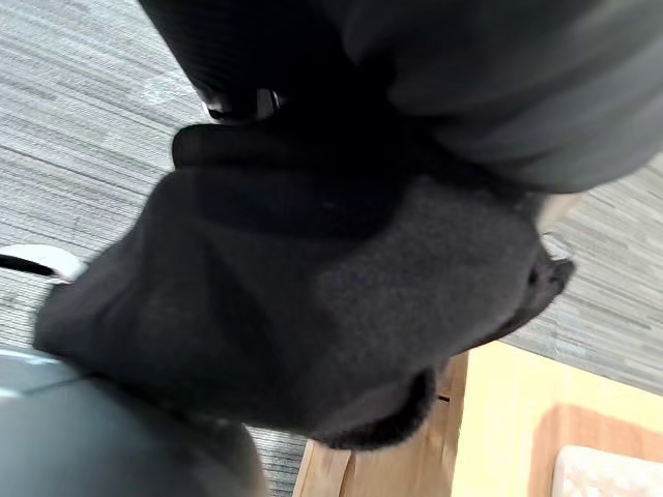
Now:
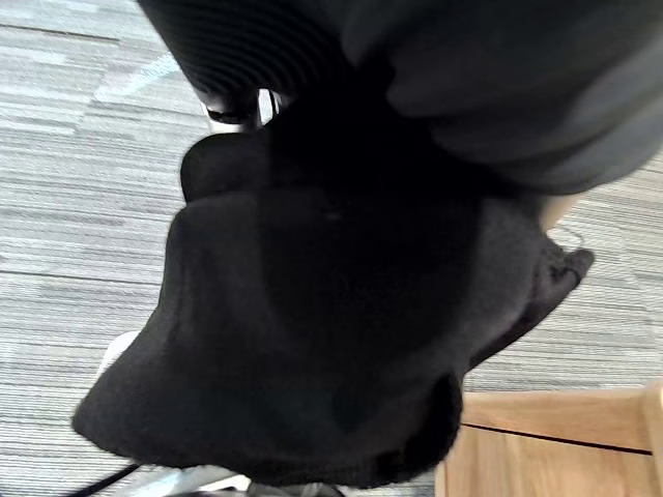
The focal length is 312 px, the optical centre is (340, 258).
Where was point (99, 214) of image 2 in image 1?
[32, 84]
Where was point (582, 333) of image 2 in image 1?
hidden
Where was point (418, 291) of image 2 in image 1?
moved
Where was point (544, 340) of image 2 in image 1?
hidden
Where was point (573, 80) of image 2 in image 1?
on the gripper
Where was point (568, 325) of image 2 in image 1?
hidden
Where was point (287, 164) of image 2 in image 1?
moved
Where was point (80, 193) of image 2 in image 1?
[17, 55]
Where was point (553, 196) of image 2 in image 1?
on the gripper
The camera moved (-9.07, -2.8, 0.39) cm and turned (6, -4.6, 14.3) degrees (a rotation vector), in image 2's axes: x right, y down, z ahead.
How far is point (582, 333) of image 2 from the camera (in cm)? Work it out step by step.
In image 1: hidden, so can't triangulate
Depth by eye ~ 75.4 cm
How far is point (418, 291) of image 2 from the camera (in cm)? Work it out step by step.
In image 1: it moved, so can't triangulate
Depth by eye ~ 6.4 cm
